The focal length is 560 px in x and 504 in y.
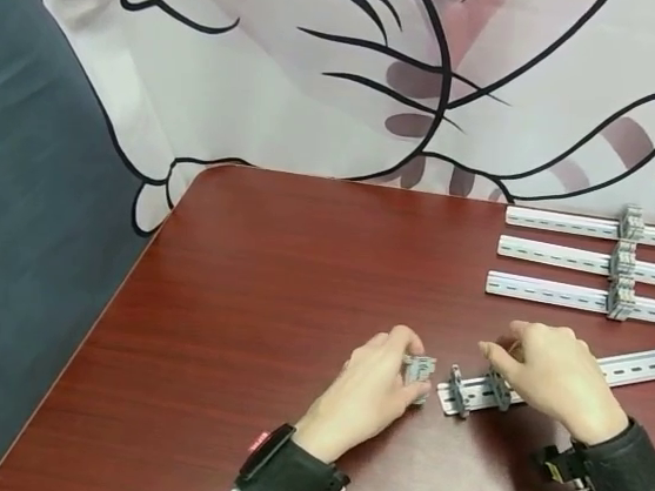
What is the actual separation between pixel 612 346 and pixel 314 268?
34.4cm

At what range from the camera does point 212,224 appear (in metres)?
0.727

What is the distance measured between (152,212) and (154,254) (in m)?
0.054

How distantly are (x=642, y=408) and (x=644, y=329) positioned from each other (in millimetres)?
103

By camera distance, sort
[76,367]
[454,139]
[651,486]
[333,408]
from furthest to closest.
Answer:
[454,139]
[76,367]
[333,408]
[651,486]

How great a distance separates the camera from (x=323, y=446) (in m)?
0.398

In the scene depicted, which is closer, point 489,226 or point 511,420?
point 511,420

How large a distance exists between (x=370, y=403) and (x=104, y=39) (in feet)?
1.495

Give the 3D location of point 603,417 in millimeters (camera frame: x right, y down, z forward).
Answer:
(194, 134, 363)

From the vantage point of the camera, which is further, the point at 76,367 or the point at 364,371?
the point at 76,367

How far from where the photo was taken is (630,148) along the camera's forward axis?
2.006 ft

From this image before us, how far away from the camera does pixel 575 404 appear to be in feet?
1.213

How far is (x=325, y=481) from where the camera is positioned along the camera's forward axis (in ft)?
1.275

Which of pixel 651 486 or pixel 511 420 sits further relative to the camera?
pixel 511 420

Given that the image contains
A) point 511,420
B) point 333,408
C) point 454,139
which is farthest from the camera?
point 454,139

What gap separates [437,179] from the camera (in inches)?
28.75

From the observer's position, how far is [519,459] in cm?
47.6

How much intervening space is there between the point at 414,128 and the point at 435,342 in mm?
286

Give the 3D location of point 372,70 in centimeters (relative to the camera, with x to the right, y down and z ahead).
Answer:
(5.1, -20.9, 62.9)

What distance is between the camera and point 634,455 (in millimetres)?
338

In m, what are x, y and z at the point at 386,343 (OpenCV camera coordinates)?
(0.050, 0.091, 0.461)

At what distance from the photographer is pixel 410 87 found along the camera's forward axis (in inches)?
24.99

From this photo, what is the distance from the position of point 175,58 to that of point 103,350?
0.354 meters
